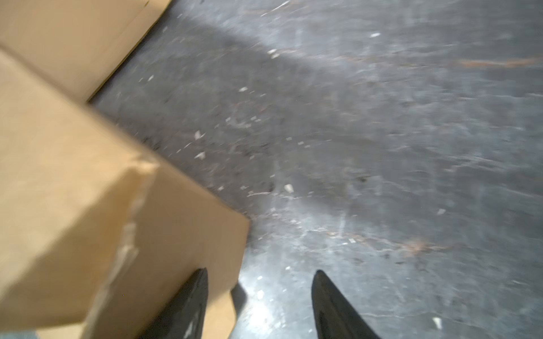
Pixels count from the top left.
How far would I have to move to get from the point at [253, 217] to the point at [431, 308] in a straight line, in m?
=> around 0.170 metres
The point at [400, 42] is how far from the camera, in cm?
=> around 19.4 centimetres
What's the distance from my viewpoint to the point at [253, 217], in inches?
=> around 8.1 inches
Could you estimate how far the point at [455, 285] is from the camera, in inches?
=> around 6.3 inches
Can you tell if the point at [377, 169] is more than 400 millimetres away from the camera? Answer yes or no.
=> no
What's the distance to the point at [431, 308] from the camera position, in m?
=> around 0.161 metres
